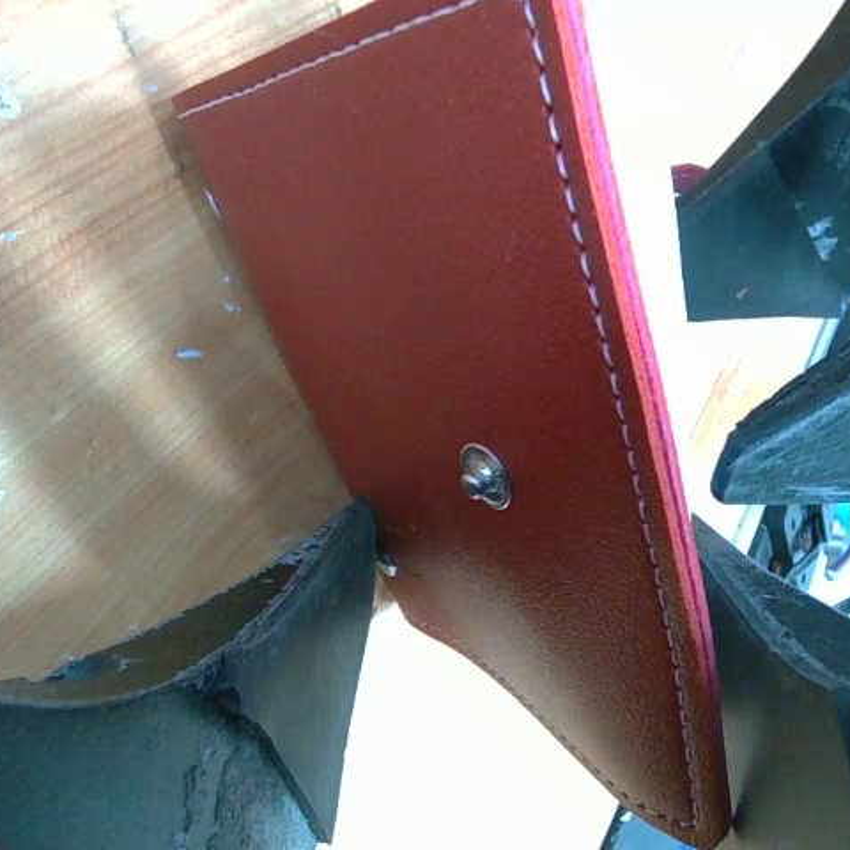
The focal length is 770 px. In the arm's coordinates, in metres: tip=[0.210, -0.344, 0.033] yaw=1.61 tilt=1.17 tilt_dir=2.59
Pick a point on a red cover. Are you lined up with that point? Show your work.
Red cover: pixel (399, 142)
Where the gripper would land, going straight down: (411, 509)
Gap right in the picture ≈ -0.066 m
Gap up in the picture ≈ 0.047 m
Picture right, in the arm's axes = (cos(yaw), sin(yaw)) = (cos(1.61), sin(1.61)) = (-0.039, 0.999)
Picture up, in the arm's axes = (-sin(yaw), cos(yaw)) = (-0.999, -0.039)
Move = gap right * picture right + gap up * picture up = -0.066 * (-0.039, 0.999) + 0.047 * (-0.999, -0.039) = (-0.044, -0.068) m
Target = tip + move = (0.210, -0.344) + (-0.044, -0.068) = (0.166, -0.412) m
Distance to move = sqrt((-0.044)^2 + (-0.068)^2) = 0.081 m
Lined up (within 0.02 m)? 0.081 >= 0.02, so no
